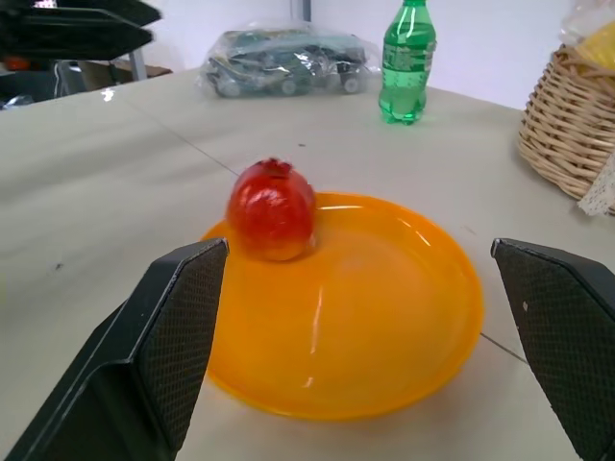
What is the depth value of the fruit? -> 27.1 centimeters
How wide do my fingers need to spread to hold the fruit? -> 6.6 centimeters
